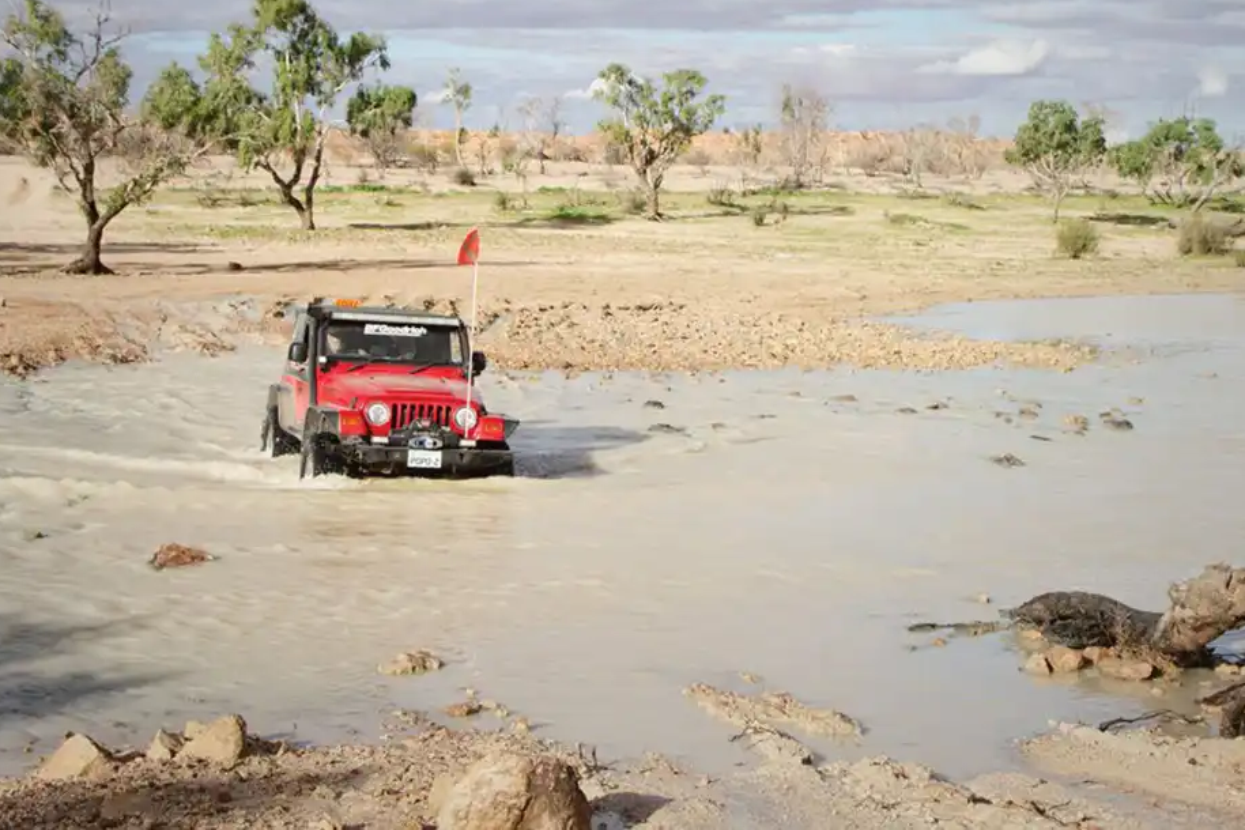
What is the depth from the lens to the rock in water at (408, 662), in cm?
983.6
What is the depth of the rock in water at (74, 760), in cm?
742.6
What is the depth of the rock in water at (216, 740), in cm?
775.0
